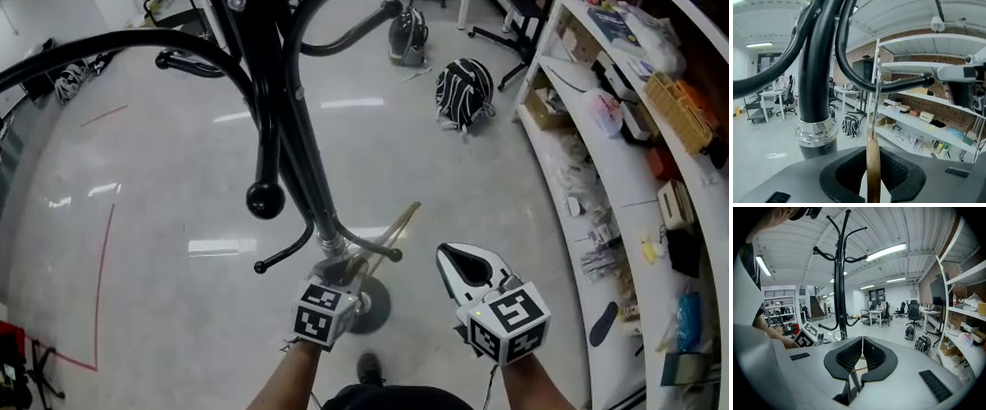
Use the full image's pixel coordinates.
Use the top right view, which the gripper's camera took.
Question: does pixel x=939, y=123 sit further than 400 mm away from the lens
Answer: Yes

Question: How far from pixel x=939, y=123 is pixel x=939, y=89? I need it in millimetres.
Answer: 633 mm

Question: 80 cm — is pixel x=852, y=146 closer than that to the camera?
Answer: No

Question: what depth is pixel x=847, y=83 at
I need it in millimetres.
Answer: 3522 mm

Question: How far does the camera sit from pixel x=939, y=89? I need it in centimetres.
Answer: 107.9 cm

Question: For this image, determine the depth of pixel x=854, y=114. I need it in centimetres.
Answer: 263.2 cm

